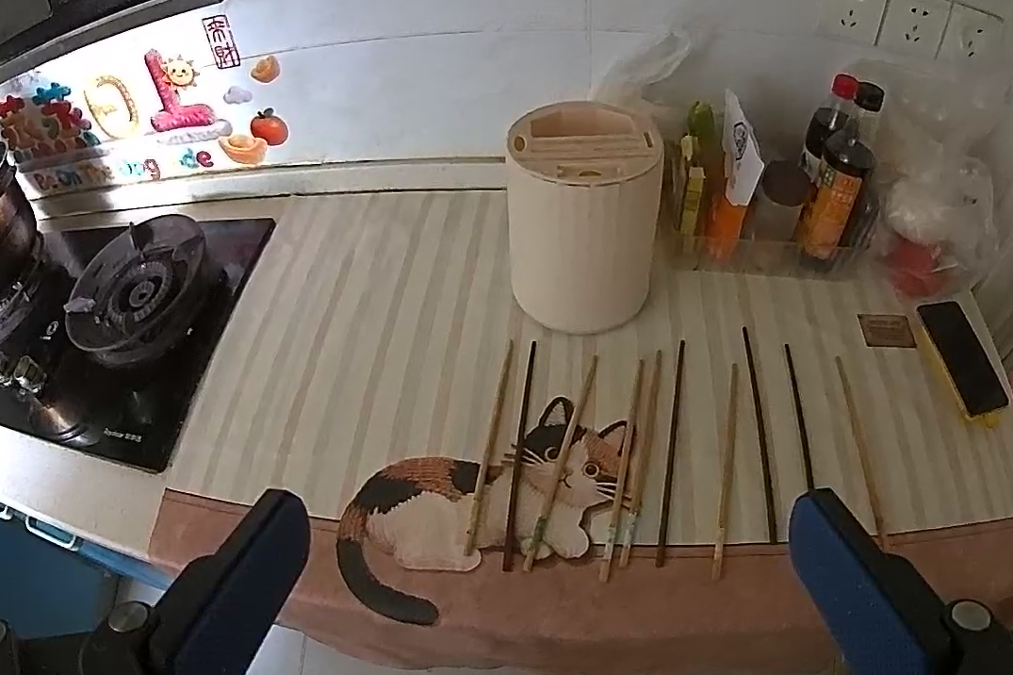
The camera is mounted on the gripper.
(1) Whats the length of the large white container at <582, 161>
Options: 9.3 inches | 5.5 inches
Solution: 9.3 inches
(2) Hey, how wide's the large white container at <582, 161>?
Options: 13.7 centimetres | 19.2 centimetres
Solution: 13.7 centimetres
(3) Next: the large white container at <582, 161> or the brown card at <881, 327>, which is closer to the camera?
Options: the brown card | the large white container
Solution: the large white container
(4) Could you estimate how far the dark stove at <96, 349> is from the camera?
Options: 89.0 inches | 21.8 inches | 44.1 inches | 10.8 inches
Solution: 21.8 inches
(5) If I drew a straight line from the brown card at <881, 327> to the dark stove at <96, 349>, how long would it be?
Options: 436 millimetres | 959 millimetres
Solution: 959 millimetres
